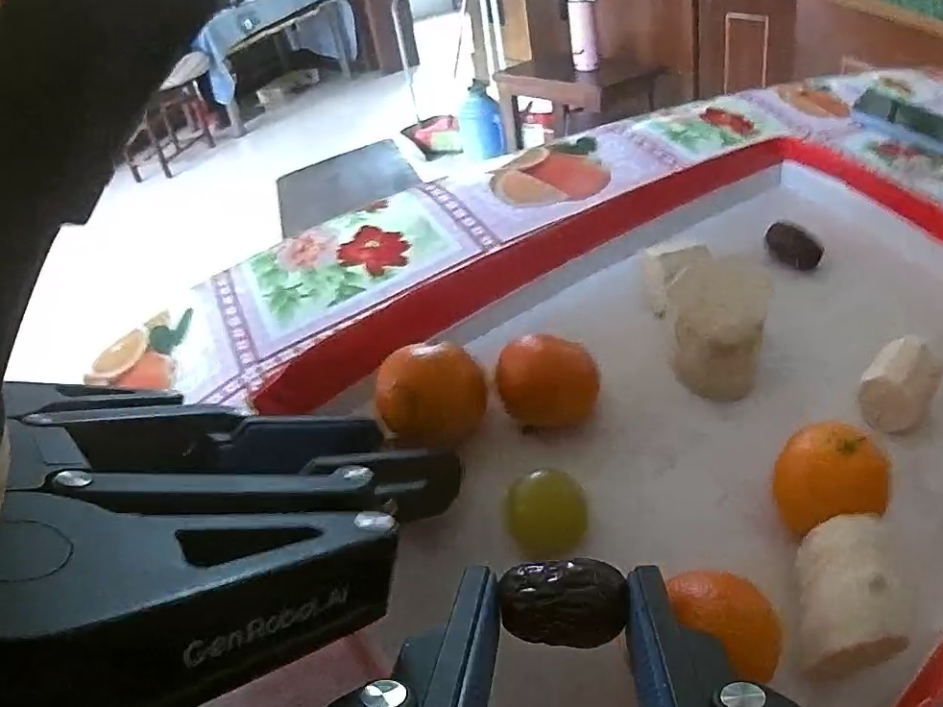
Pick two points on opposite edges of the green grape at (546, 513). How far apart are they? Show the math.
Physical span ≈ 2.3 cm
Opposite edges: (503, 521), (589, 507)
Span in pixels = √((589 − 503)² + (521 − 507)²) = 87 px
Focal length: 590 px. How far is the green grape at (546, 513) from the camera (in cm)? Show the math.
Distance from the camera = focal length × physical span / span in pixels = 590 × 2.3 / 87 = 15.6 cm
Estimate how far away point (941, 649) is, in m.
0.121
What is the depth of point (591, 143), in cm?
32.0
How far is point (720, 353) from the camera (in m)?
0.185
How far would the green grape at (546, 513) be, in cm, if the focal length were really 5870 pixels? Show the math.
Distance from the camera = focal length × physical span / span in pixels = 5870 × 2.3 / 87 = 155.2 cm
